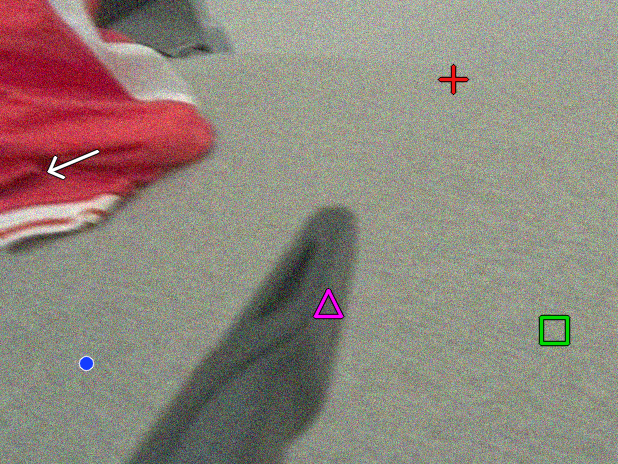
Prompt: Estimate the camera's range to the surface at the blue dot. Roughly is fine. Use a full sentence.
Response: From where the picture was taken, the surface at the blue dot is about 293 mm away.

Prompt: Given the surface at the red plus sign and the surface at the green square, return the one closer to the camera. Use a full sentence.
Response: Of the surface at the red plus sign and the surface at the green square, the shallower in depth is the surface at the green square.

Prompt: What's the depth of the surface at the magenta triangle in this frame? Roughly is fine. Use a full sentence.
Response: Along the camera's viewing axis, the surface at the magenta triangle is 93 mm out.

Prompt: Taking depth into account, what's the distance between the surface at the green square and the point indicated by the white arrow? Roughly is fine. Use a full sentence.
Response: distance from the surface at the green square to the point indicated by the white arrow is roughly 283 mm

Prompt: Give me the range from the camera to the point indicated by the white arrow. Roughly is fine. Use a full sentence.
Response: Looking through the camera, the point indicated by the white arrow is about 396 mm away.

